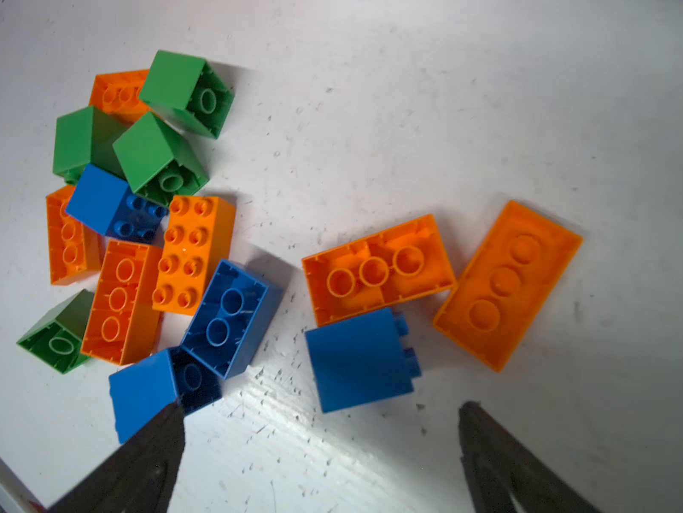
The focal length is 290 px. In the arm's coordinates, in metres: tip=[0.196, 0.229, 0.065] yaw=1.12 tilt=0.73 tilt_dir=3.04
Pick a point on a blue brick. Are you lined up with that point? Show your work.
Blue brick: pixel (356, 360)
Going straight down, the gripper lands at: (337, 396)
Gap right in the picture: about 0.009 m
Gap up in the picture: about 0.013 m
Picture right, in the arm's axes = (cos(yaw), sin(yaw)) = (cos(1.12), sin(1.12)) = (0.436, 0.900)
Picture up, in the arm's axes = (-sin(yaw), cos(yaw)) = (-0.900, 0.436)
Move = gap right * picture right + gap up * picture up = 0.009 * (0.436, 0.900) + 0.013 * (-0.900, 0.436) = (-0.008, 0.014) m
New position = tip + move = (0.196, 0.229) + (-0.008, 0.014) = (0.188, 0.243) m
Distance to move = sqrt((-0.008)^2 + 0.014^2) = 0.016 m
Lined up (within 0.02 m)? 0.016 < 0.02, so yes
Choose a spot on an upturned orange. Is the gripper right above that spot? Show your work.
Upturned orange: pixel (377, 266)
Going straight down, the gripper lands at: (337, 396)
Gap right in the picture: about 0.018 m
Gap up in the picture: about 0.052 m
Picture right, in the arm's axes = (cos(yaw), sin(yaw)) = (cos(1.12), sin(1.12)) = (0.436, 0.900)
Picture up, in the arm's axes = (-sin(yaw), cos(yaw)) = (-0.900, 0.436)
Move = gap right * picture right + gap up * picture up = 0.018 * (0.436, 0.900) + 0.052 * (-0.900, 0.436) = (-0.039, 0.039) m
New position = tip + move = (0.196, 0.229) + (-0.039, 0.039) = (0.157, 0.268) m
Distance to move = sqrt((-0.039)^2 + 0.039^2) = 0.055 m
Lined up (within 0.02 m)? 0.055 >= 0.02, so no
